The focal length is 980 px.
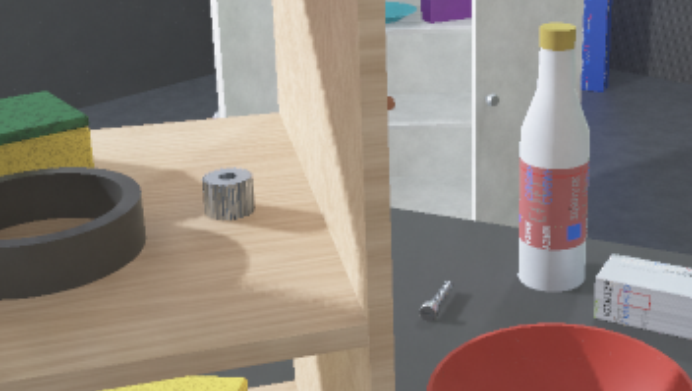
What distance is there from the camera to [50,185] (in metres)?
0.511

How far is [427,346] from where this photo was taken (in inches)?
31.15

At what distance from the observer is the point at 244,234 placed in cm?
48.8

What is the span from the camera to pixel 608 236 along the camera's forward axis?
2.719m

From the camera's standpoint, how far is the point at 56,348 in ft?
1.318

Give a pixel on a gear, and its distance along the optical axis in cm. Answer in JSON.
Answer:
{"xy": [229, 193], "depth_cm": 49.9}
